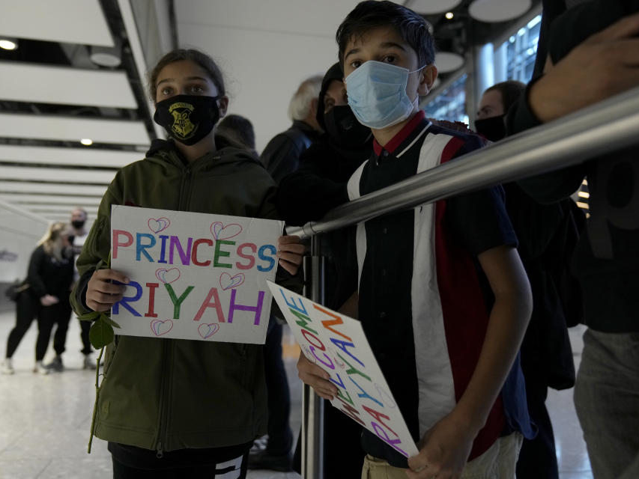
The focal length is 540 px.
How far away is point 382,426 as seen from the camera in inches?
28.6

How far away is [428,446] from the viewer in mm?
730

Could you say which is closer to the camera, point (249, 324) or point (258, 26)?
point (249, 324)

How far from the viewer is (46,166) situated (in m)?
12.3

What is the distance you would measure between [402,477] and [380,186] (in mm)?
490

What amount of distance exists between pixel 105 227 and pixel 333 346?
74 centimetres

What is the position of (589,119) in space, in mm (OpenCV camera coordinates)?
(227, -101, 461)

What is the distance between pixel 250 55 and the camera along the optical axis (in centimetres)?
659

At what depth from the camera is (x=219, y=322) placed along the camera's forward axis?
3.70ft

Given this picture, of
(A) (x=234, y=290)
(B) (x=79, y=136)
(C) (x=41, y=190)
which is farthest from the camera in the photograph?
(C) (x=41, y=190)

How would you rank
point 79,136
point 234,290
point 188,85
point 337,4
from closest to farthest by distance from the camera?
point 234,290
point 188,85
point 337,4
point 79,136

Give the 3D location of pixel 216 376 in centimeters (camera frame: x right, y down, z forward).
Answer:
(-23, 31, 121)

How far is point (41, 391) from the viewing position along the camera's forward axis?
4.57 meters

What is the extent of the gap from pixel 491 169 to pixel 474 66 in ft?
18.3

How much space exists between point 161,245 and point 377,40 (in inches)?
22.8

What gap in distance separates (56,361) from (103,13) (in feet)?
11.7

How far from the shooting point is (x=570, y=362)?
4.95ft

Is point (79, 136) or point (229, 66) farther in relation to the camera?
point (79, 136)

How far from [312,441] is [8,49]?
6.95m

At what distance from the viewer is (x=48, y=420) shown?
3.62 m

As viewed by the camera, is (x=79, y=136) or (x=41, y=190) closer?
(x=79, y=136)

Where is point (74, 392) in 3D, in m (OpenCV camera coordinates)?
(-2.05, 1.28, 4.52)

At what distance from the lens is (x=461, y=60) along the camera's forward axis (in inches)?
218
